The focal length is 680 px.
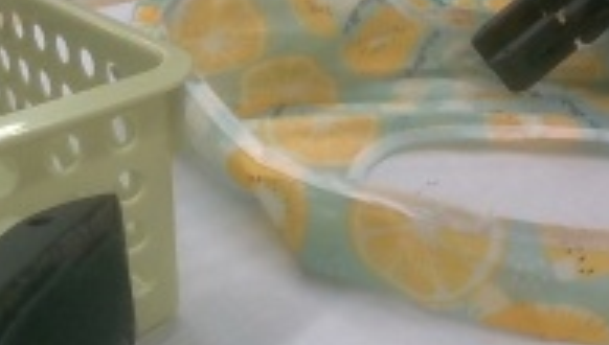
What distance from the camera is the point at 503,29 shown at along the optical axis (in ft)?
1.128

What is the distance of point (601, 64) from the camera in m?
0.360

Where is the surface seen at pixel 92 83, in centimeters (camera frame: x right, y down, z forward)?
(-6.2, -2.6, 20.8)

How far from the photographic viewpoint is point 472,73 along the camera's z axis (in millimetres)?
364

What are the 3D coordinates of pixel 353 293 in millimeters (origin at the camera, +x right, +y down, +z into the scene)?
(16, 39, 219)

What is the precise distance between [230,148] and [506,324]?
11.1 centimetres

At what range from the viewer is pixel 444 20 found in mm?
363

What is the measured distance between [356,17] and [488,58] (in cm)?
7.2

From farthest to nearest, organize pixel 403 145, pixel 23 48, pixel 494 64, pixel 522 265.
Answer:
pixel 494 64
pixel 403 145
pixel 23 48
pixel 522 265

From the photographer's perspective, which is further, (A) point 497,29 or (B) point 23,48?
(A) point 497,29

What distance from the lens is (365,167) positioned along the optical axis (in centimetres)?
28.8

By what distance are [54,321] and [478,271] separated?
0.149 metres

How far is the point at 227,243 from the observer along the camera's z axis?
0.798 ft

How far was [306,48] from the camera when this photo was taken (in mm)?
341

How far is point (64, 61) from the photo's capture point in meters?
0.218

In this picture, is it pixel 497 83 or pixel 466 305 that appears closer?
pixel 466 305

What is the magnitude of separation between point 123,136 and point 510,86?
231 millimetres

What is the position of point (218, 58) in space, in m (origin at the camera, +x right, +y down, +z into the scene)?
(-0.039, -0.054, 0.326)

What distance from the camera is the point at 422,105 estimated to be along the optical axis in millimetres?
332

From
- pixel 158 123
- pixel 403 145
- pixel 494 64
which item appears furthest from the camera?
pixel 494 64

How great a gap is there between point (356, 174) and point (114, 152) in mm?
134

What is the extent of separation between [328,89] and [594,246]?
0.185 m

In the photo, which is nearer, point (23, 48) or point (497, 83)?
point (23, 48)
